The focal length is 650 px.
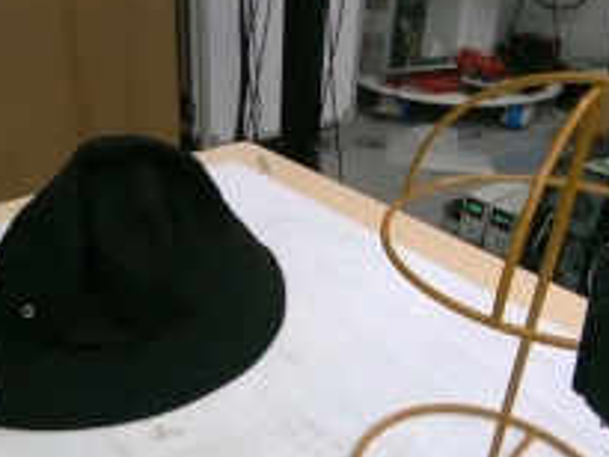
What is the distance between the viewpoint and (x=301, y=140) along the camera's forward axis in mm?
1744

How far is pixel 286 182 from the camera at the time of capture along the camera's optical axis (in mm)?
831

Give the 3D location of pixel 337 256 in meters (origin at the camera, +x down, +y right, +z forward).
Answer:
(0.028, 0.030, 0.654)

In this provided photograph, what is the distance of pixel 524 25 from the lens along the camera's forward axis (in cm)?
393.5

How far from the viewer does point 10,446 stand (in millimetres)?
403

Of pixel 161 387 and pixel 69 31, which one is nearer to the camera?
pixel 161 387

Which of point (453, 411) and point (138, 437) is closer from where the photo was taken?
point (138, 437)

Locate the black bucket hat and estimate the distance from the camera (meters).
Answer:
(135, 286), 0.468 meters

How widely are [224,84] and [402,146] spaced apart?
93.7 cm

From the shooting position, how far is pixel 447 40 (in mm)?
3418

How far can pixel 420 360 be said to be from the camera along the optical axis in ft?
1.688

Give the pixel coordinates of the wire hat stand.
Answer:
(542, 336)

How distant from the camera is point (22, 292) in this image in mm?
445

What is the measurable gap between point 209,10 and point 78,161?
1.874 metres

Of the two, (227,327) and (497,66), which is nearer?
(227,327)

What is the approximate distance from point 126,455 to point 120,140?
22.7 centimetres

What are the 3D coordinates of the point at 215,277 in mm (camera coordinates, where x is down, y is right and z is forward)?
(41, -75, 535)

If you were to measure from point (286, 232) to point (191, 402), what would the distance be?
277 mm

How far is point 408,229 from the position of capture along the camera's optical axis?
0.716 meters
